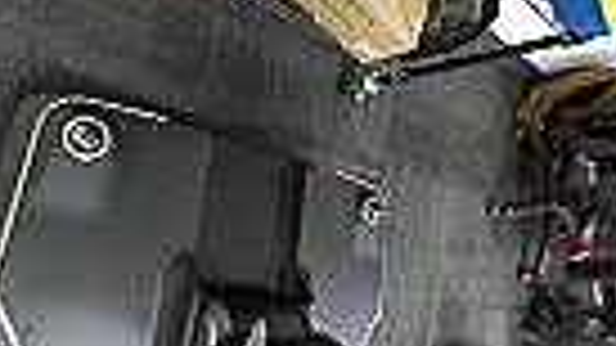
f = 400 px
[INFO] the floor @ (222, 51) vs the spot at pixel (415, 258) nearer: floor @ (222, 51)
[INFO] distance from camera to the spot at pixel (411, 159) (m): 1.36
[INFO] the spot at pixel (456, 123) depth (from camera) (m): 1.52
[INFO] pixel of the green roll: Not in this picture
